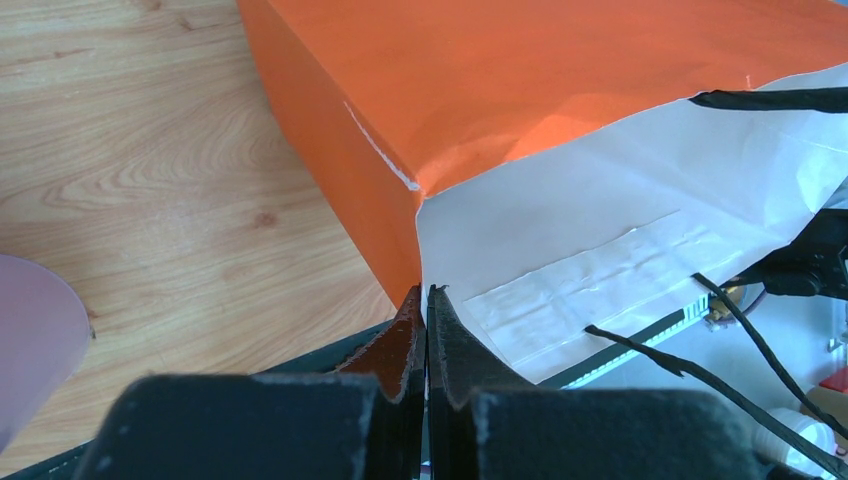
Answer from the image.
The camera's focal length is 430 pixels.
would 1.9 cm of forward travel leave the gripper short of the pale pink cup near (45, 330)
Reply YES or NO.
YES
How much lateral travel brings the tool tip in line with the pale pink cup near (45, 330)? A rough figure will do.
23 cm to the left
